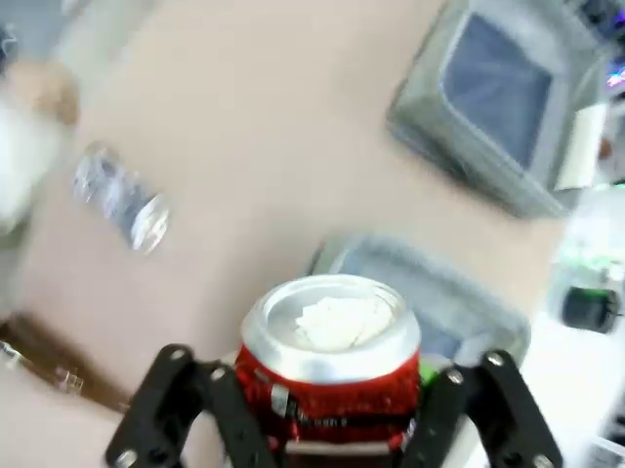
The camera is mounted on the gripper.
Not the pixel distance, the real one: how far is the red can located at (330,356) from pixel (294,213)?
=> I get 22.1 centimeters.
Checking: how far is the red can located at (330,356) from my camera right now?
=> Estimated at 9.5 centimeters.
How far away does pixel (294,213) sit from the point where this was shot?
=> It's about 30.8 centimeters away.
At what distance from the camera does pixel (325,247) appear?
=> Depth: 31.1 centimeters.
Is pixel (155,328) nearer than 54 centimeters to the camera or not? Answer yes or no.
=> yes
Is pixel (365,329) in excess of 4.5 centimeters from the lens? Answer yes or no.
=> yes
